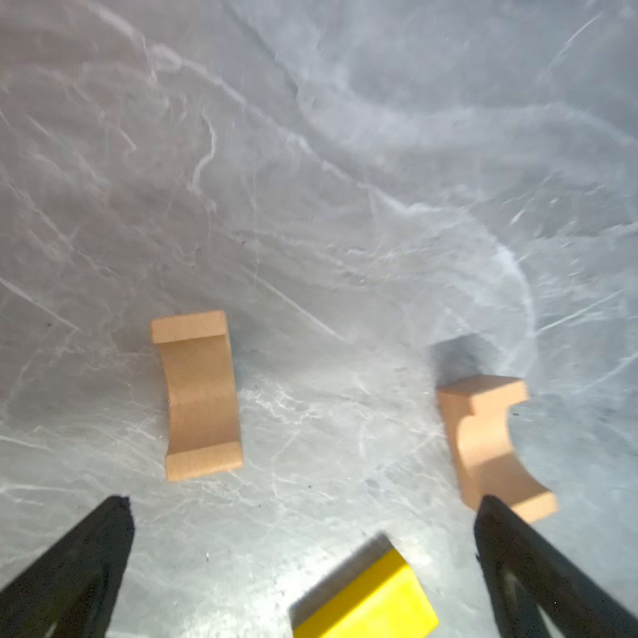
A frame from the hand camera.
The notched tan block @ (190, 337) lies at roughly 0.144 metres from the camera.
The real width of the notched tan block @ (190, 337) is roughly 0.029 metres.
